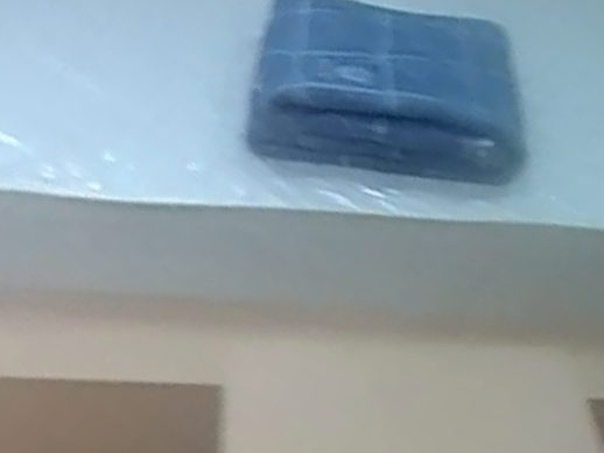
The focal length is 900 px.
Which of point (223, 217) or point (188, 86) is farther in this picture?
point (188, 86)

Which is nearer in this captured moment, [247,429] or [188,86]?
[247,429]

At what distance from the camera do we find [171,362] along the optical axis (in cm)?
156.6

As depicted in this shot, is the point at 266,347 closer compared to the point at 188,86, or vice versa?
the point at 266,347

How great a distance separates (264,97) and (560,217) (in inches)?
22.82

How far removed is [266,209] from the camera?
1553 millimetres

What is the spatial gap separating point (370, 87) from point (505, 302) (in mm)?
457

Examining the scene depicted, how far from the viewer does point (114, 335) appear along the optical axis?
1.588 metres

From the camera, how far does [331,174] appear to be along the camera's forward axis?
5.172 ft

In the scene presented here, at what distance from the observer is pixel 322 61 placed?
5.259ft

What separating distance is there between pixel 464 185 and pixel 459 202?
0.032m

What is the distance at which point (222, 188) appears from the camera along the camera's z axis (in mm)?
1573

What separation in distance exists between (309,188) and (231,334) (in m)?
0.290

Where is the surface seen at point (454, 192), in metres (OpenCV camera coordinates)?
(0.268, -0.060, 1.578)

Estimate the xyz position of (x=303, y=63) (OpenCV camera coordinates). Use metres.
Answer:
(0.003, -0.298, 1.627)

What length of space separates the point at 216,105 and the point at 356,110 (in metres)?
0.316

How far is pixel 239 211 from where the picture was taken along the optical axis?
5.152 feet

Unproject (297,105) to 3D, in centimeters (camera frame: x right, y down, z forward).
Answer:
(-0.7, -21.5, 158.0)

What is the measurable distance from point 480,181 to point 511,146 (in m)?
0.080

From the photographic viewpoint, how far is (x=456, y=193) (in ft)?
5.175

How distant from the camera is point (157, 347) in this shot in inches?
61.88
